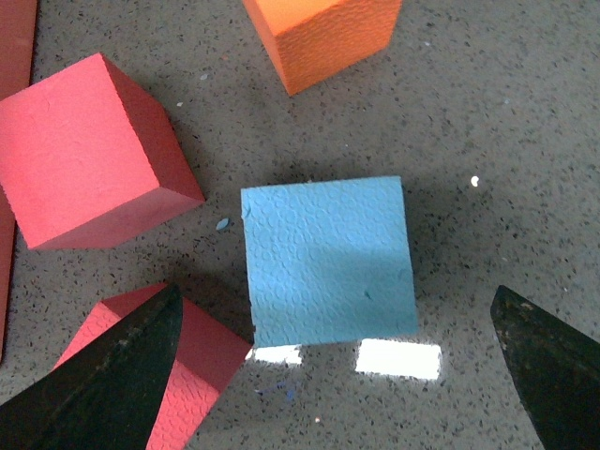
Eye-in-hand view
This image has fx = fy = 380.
point x=62, y=220 depth - 0.143 m.
nearer of point x=322, y=218 and point x=502, y=87 - Point x=322, y=218.
line length point x=198, y=269 to point x=322, y=218 - 0.092 m.
point x=351, y=174 range from camera - 0.199 m.
point x=212, y=24 camera range - 0.207 m.
range to point x=477, y=259 - 0.193 m.
point x=198, y=269 depth value - 0.199 m.
